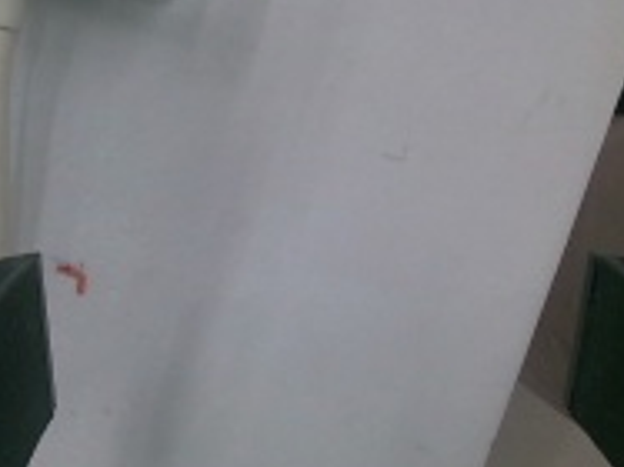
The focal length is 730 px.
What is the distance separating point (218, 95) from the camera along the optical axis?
21.0 cm

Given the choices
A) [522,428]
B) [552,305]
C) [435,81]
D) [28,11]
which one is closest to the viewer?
[28,11]

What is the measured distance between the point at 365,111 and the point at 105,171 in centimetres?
7.8

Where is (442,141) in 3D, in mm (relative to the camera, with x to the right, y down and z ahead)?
(38, -27, 222)

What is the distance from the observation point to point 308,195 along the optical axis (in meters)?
0.219

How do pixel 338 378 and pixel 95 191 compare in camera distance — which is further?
pixel 338 378

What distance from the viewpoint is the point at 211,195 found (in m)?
0.214

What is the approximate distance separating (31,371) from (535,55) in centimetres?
17.6

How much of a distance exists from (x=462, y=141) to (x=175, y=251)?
9.2cm

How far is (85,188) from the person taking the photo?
0.208 m

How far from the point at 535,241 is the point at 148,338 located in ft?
0.406

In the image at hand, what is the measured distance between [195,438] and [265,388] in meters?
0.028

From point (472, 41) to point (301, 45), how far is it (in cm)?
4.9

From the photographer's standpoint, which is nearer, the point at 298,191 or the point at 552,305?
the point at 298,191

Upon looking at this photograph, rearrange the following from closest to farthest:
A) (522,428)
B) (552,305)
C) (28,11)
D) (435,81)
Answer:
(28,11) → (435,81) → (552,305) → (522,428)

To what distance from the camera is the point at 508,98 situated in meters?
0.223

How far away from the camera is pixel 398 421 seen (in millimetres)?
237

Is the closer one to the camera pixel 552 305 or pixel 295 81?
pixel 295 81

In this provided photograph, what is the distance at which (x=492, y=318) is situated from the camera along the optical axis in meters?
0.235

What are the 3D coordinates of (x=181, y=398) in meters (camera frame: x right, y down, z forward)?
(-0.041, 0.052, 0.224)

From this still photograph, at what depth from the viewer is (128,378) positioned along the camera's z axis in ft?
0.721

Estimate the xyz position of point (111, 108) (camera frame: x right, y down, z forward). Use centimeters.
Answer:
(-5.7, -3.6, 20.5)

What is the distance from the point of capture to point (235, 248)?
0.716 feet
